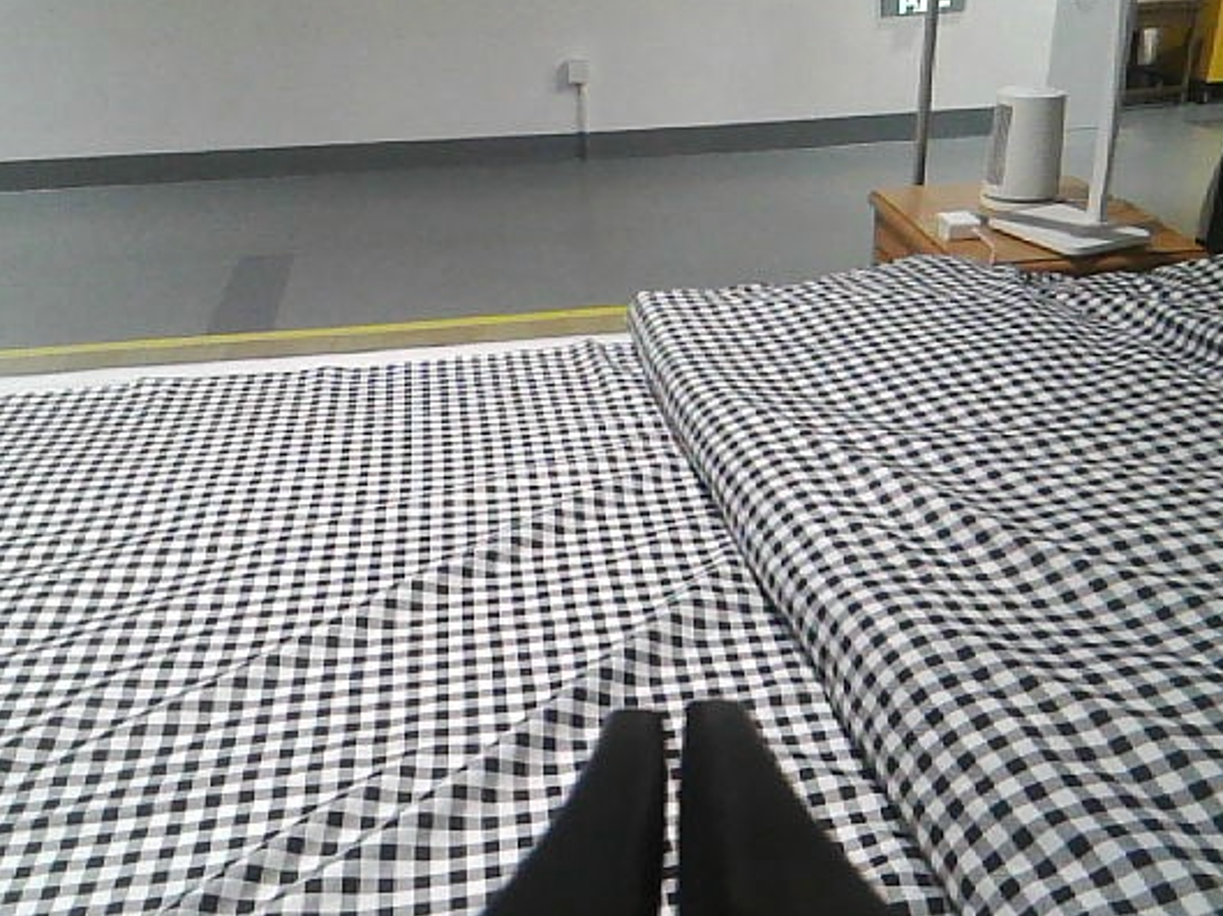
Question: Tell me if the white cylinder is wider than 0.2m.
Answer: no

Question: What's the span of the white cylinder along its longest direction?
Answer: 0.2m

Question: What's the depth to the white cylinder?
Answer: 1.9m

